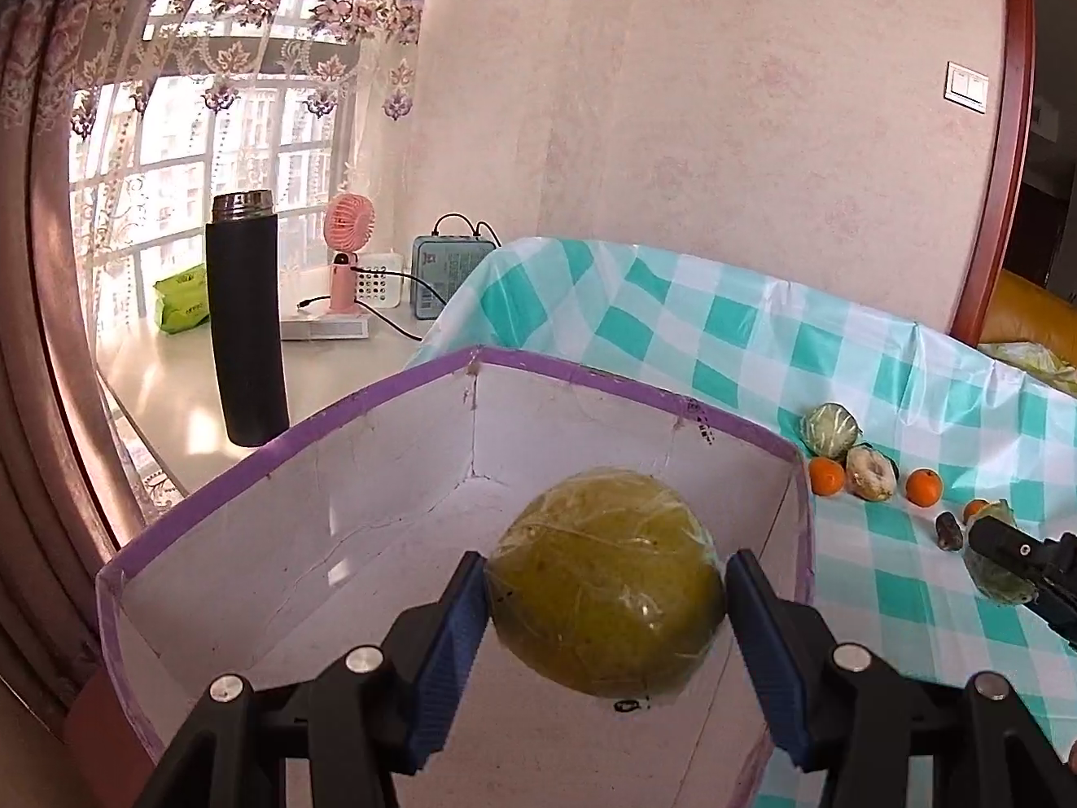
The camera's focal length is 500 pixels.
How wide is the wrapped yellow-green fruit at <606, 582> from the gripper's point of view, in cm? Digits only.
5.5
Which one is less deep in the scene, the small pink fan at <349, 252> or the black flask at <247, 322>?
black flask
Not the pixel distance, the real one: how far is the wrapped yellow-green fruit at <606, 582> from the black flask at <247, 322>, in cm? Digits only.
38.2
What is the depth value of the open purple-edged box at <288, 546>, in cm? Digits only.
23.8
